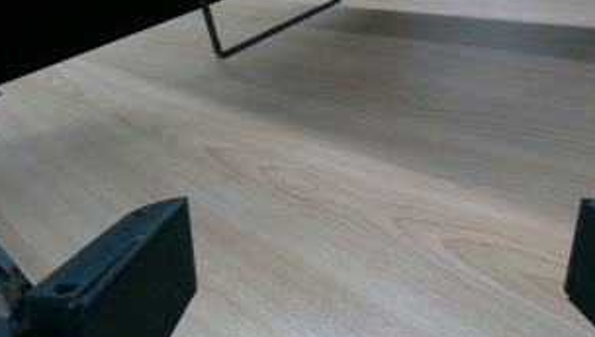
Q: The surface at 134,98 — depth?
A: The camera is 39.3 cm from the surface at 134,98.
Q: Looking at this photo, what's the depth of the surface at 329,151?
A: Looks like 26.3 cm.
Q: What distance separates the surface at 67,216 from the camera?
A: The surface at 67,216 sits about 26.0 cm away.
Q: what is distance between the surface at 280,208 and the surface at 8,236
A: It's about 15.7 cm.
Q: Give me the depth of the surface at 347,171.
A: It's roughly 24.2 cm from the lens.
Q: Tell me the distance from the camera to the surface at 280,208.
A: Approximately 22.6 cm.
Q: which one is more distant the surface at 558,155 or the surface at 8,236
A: It's the surface at 8,236.
